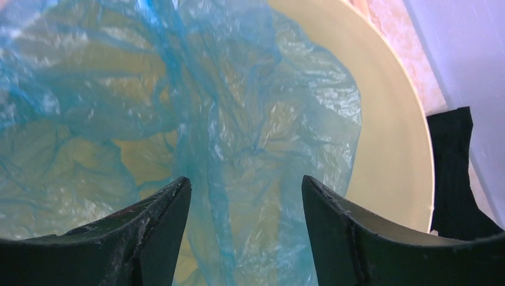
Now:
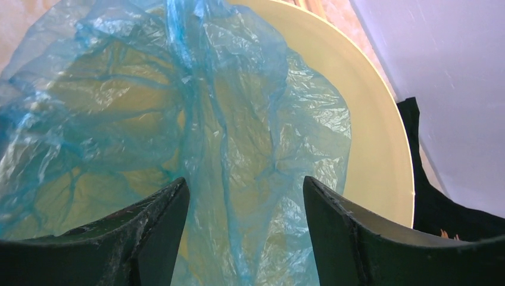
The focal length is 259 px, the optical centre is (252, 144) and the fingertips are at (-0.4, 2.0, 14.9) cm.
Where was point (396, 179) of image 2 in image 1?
[414, 188]
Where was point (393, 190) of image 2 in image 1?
[409, 202]
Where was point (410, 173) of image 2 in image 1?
[430, 181]
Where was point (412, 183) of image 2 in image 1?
[431, 196]
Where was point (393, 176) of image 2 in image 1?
[411, 185]
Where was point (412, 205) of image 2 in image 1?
[429, 221]
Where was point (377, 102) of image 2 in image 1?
[400, 95]
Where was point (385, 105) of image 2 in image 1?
[406, 100]
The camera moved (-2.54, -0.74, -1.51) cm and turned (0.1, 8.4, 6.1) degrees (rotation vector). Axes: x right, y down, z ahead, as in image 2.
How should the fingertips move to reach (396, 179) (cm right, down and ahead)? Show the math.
Match in image 1: (414, 188)
Lens distortion: small
Without the rotation = (414, 188) rotated by (-0.1, -8.4, -6.1) degrees = (369, 171)
Shift in x = 369 - 396 = -27 px
Pixels from centre = 369 - 252 = 117 px
Depth = (focal length * move right - pixels from centre * move ahead) / shift = (259 * (-2.54) - 117 * (-1.51)) / (-27) = (-657.86 - (-176.67)) / (-27) = -481.19 / (-27) = 17.8 cm
Right of the camera = (x - centre x) * depth / focal length = (396 - 252) * 17.8 / 259 = 9.9 cm
Down from the camera = (y - centre y) * depth / focal length = (179 - 144) * 17.8 / 259 = 2.4 cm
From the fingertips = (right, down, depth) - fingertips = (9.9, 2.4, 17.8) - (-0.4, 2.0, 14.9) = (10.3, 0.4, 2.9) cm
If I closed now, would that point be between the fingertips? no
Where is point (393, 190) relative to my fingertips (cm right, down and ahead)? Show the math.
Match in image 1: (409, 202)
Lens distortion: small
Without the rotation = (409, 202) rotated by (-0.1, -8.4, -6.1) degrees = (366, 184)
Shift in x = 366 - 393 = -27 px
Pixels from centre = 366 - 252 = 114 px
Depth = (focal length * move right - pixels from centre * move ahead) / shift = (259 * (-2.54) - 114 * (-1.51)) / (-27) = (-657.86 - (-172.14)) / (-27) = -485.72 / (-27) = 18.0 cm
Right of the camera = (x - centre x) * depth / focal length = (393 - 252) * 18.0 / 259 = 9.8 cm
Down from the camera = (y - centre y) * depth / focal length = (190 - 144) * 18.0 / 259 = 3.2 cm
From the fingertips = (right, down, depth) - fingertips = (9.8, 3.2, 18.0) - (-0.4, 2.0, 14.9) = (10.2, 1.2, 3.1) cm
If I closed now, would that point be between the fingertips? no
